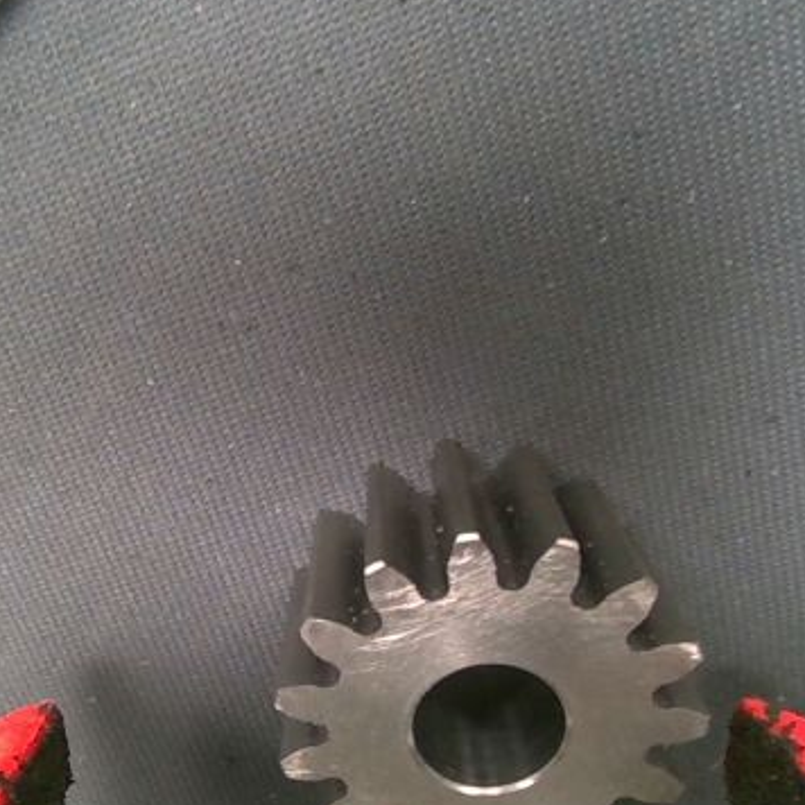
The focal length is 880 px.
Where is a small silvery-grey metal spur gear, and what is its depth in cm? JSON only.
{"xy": [505, 708], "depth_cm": 9.5}
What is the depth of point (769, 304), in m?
0.09
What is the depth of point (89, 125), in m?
0.09
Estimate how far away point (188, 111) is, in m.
0.09
